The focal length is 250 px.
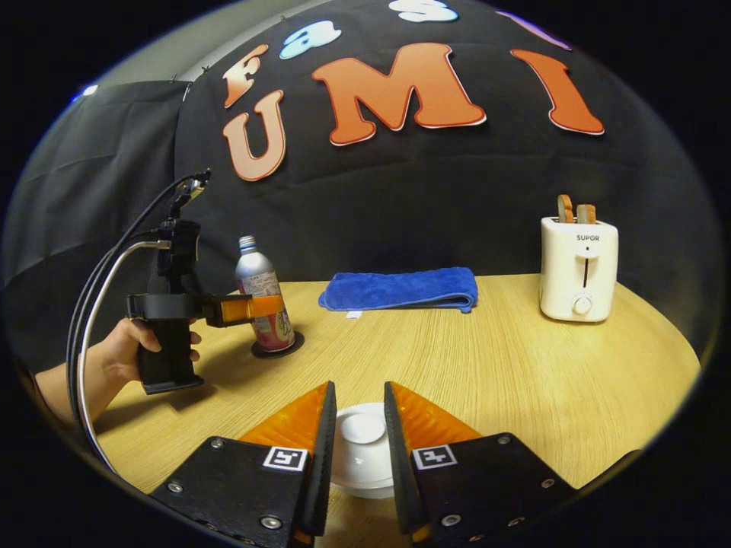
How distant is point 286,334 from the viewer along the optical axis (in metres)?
0.333

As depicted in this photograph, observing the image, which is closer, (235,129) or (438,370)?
(438,370)

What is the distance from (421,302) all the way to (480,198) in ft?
0.860

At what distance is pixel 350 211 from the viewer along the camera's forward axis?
1.755 feet

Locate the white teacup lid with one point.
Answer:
(361, 449)

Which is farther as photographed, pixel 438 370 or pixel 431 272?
pixel 431 272

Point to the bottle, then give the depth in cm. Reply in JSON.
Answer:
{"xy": [256, 268], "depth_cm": 28.8}

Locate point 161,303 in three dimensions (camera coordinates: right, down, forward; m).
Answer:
(-0.179, 0.028, 0.154)

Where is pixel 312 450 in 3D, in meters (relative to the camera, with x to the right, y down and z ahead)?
(-0.020, 0.081, 0.071)

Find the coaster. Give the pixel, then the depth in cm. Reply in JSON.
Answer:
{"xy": [277, 348], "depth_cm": 33.0}

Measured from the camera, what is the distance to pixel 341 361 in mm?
298

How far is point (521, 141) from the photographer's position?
32.6 cm

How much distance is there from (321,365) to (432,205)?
1.290 feet

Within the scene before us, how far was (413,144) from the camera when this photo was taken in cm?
42.1

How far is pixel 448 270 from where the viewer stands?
48.7 centimetres

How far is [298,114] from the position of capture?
1.545ft

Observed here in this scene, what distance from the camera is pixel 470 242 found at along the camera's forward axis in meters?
0.468

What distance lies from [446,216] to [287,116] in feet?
1.628

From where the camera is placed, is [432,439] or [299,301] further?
[299,301]

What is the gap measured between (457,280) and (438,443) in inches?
15.55
